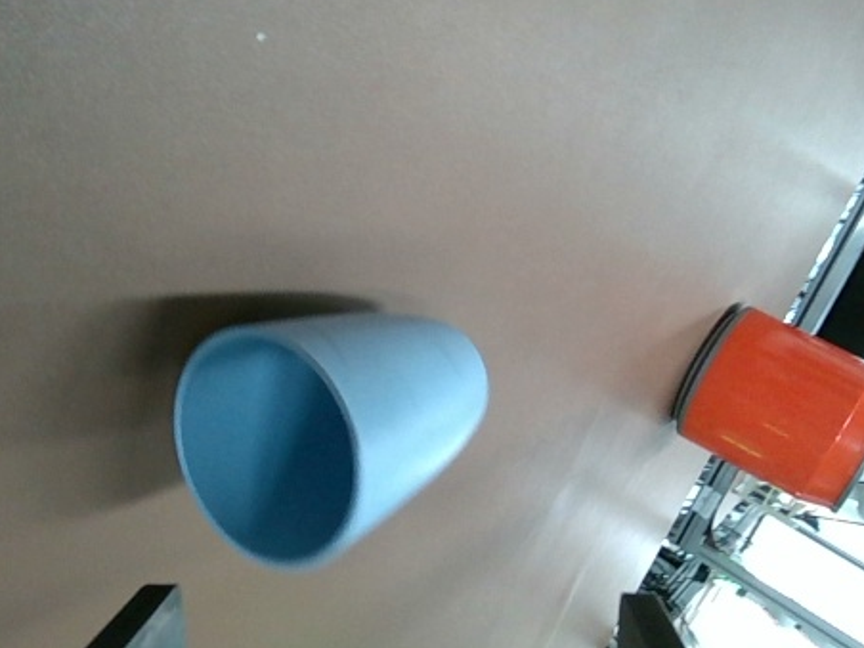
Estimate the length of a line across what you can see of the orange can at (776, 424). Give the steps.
Physical size ≈ 16.4 cm
Endpoints: (751, 473), (819, 341)
Size in the image = √((819 − 751)² + (473 − 341)²) = 148 px
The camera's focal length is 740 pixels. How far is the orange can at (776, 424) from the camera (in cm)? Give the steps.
Distance from the camera = focal length × physical size ÷ size in the image = 740 × 16.4 ÷ 148 = 82.0 cm
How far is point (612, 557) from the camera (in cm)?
104.3
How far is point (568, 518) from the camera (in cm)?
74.0
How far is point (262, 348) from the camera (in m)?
0.24
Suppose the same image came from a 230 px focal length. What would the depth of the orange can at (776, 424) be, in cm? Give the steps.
Distance from the camera = focal length × physical size ÷ size in the image = 230 × 16.4 ÷ 148 = 25.5 cm
